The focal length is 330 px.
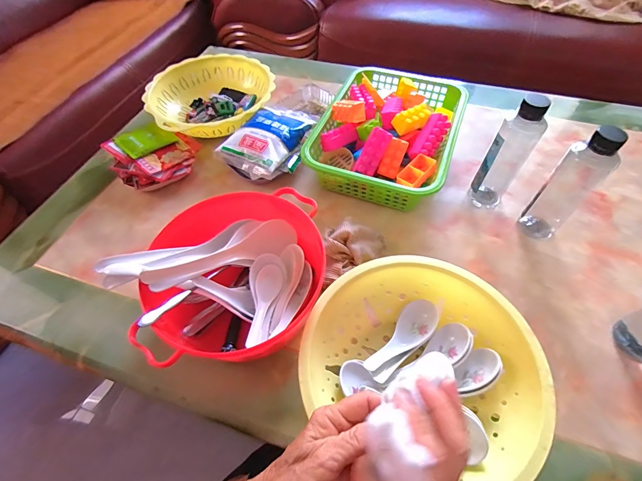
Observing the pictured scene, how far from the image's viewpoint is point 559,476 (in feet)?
1.122

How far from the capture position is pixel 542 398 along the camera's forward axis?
0.328 metres

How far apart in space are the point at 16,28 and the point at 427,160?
1479 mm

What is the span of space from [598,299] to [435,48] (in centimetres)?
103.3

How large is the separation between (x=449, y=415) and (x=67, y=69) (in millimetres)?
1321

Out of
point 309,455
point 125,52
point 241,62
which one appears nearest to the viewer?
point 309,455

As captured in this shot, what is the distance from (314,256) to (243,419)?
21.1 cm

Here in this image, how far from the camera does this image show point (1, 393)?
84.5 cm

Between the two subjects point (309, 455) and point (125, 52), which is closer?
point (309, 455)

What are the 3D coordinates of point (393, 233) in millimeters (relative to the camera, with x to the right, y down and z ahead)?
(116, -11, 531)

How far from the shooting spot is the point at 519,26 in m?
1.031

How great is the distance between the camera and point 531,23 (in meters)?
1.024

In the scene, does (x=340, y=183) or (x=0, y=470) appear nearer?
(x=340, y=183)

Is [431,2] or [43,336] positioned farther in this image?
[431,2]

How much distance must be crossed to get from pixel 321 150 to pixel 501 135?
0.268 m

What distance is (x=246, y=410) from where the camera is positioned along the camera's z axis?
38.5cm

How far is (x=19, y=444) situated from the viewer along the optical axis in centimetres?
82.9

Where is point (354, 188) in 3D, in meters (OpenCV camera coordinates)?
(0.053, -0.083, 0.529)

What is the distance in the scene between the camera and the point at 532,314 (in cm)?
43.5

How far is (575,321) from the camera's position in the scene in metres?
0.432

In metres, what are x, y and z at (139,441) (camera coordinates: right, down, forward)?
(-0.441, 0.489, 0.807)

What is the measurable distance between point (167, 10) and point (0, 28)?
1.713 feet

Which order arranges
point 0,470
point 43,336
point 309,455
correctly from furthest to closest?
point 0,470 → point 43,336 → point 309,455
